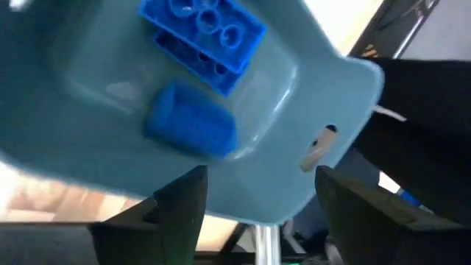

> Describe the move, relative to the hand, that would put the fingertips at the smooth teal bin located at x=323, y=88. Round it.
right: 7 cm, then up: 2 cm, then forward: 12 cm
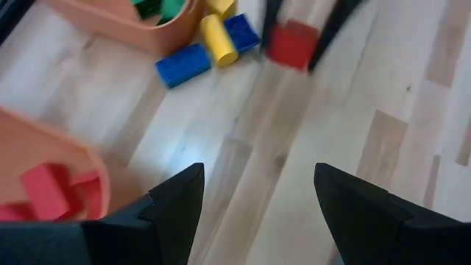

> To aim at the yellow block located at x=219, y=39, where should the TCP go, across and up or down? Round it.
left: 3 cm, then up: 7 cm
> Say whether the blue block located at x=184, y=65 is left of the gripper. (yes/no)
yes
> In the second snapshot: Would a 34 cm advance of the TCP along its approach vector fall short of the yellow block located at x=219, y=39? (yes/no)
no
